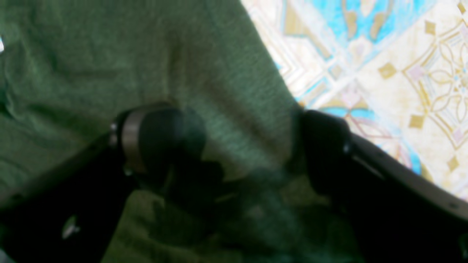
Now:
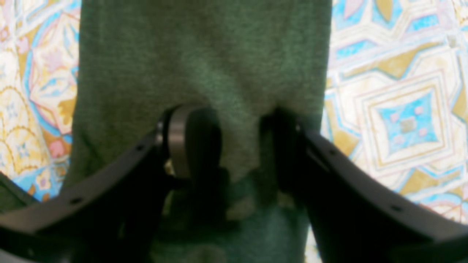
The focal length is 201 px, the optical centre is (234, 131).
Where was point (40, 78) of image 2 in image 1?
out of view
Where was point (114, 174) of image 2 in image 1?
on the gripper
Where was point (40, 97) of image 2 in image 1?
out of view
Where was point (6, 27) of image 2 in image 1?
out of view
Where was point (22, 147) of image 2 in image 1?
out of view
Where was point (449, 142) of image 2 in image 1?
[292, 63]
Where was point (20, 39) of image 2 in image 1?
out of view
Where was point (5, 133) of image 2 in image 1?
out of view
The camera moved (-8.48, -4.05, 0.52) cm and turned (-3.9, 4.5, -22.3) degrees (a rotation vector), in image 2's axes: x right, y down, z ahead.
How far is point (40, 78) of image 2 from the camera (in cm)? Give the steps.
In image 1: out of view, so can't triangulate
Depth ≈ 12.7 cm
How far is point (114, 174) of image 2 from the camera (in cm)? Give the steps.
In image 1: it moves with the camera, so can't triangulate
Depth ≈ 6.7 cm
